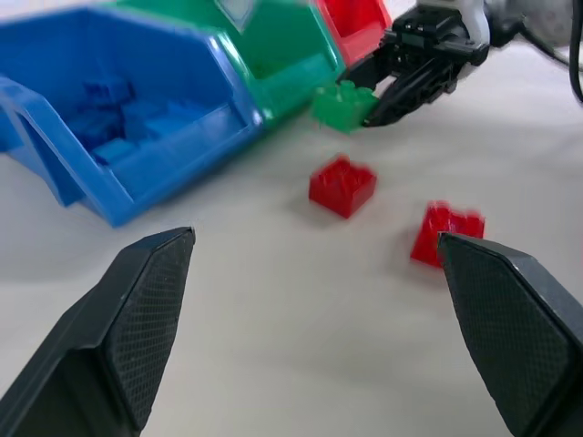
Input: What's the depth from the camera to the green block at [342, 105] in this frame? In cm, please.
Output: 24.8 cm.
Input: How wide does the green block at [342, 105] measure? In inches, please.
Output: 1.5 in.
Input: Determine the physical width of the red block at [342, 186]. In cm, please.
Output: 3.7 cm.
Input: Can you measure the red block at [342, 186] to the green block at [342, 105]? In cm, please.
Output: 6.5 cm.
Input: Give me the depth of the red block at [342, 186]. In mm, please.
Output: 219 mm.
